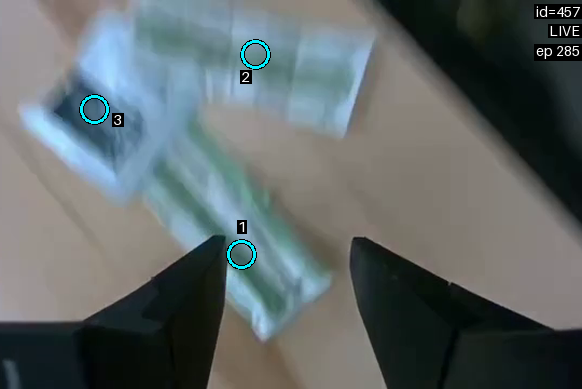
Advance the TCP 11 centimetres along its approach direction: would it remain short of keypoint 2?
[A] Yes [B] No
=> [B]
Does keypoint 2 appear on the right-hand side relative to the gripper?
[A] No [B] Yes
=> [A]
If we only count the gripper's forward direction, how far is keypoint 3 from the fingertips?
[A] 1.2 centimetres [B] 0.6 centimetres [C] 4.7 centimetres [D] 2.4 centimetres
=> [C]
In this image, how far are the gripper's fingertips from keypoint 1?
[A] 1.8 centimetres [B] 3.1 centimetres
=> [B]
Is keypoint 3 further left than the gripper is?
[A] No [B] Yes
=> [B]
